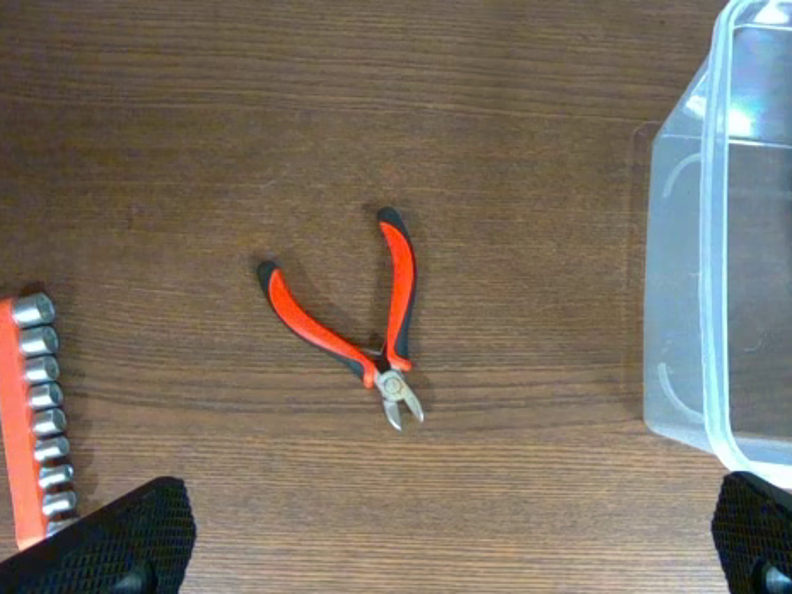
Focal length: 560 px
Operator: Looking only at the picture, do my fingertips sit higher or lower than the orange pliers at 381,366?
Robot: lower
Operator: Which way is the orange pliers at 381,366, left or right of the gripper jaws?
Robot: left
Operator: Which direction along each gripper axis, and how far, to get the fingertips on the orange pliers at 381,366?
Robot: left 3.8 cm, down 7.4 cm and forward 16.4 cm
